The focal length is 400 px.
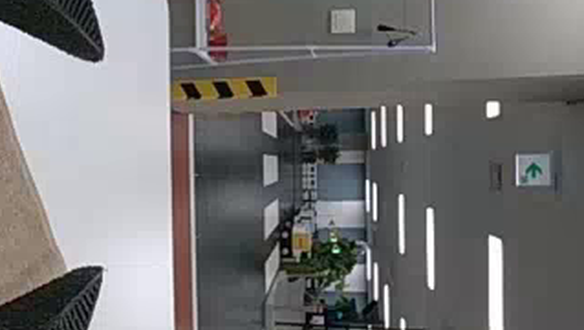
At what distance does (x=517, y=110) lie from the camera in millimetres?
3629

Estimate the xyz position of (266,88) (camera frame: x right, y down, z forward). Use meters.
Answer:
(-0.147, -0.427, 2.226)

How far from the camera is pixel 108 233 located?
462 mm

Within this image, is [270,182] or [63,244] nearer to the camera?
[63,244]

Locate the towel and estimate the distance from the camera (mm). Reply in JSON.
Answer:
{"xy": [0, 200], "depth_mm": 292}

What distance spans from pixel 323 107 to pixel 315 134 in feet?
22.628

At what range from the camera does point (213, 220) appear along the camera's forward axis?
3807 mm

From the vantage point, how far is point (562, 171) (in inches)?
117.23

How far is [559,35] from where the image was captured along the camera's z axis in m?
2.067

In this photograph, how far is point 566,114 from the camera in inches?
114.49

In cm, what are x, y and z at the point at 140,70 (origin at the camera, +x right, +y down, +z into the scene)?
(-21.7, -13.5, 55.0)

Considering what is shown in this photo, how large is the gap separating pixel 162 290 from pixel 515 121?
150.57 inches

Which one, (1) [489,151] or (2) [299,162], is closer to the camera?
(1) [489,151]

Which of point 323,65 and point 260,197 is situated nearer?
point 323,65

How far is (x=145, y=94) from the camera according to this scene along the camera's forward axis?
56.6 centimetres

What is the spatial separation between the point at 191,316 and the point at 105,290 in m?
2.916

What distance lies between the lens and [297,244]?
932.5cm

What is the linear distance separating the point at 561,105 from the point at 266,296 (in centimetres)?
545.4
